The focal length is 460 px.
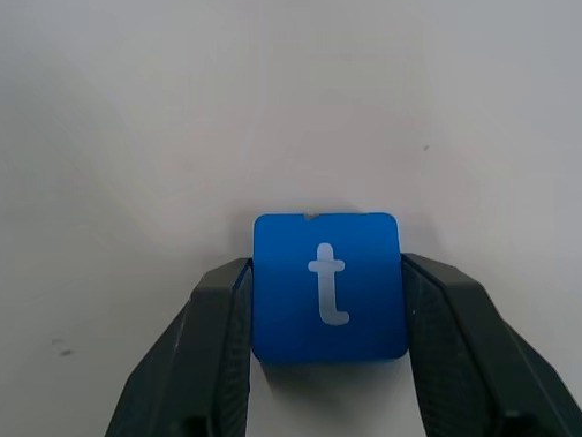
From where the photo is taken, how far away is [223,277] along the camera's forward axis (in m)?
0.081

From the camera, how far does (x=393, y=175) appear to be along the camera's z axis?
0.391ft

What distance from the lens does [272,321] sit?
92 millimetres

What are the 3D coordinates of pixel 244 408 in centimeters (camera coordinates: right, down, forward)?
(-0.8, 3.5, 8.2)

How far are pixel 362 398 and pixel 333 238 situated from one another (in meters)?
0.037

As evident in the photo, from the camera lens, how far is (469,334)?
6.4 cm

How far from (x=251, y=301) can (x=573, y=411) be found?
5.7cm

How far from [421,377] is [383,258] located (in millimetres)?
25

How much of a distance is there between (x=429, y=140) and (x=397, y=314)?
0.055 meters

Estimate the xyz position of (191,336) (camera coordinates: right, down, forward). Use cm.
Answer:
(-1.5, 1.8, 6.8)

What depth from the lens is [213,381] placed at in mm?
61

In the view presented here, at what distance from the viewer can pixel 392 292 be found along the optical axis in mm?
93

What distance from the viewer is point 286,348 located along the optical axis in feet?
0.295

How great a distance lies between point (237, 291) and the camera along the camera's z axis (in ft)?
0.255

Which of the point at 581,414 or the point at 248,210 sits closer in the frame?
the point at 581,414

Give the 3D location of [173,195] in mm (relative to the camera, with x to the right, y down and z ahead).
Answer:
(-30, -6, 117)

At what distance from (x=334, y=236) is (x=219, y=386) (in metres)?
0.046

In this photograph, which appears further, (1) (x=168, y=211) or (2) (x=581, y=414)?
(1) (x=168, y=211)

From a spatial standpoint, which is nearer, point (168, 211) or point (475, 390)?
point (475, 390)

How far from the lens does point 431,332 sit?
0.249 ft
